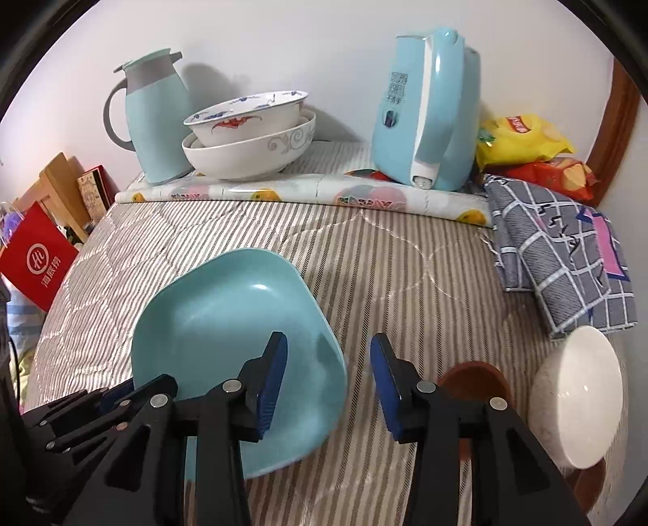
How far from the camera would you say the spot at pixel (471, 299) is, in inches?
8
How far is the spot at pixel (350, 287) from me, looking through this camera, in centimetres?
22
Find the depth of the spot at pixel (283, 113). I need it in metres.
0.25
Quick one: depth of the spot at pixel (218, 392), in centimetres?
7
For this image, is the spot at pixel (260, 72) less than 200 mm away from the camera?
No.
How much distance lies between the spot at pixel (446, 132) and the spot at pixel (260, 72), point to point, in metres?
0.33
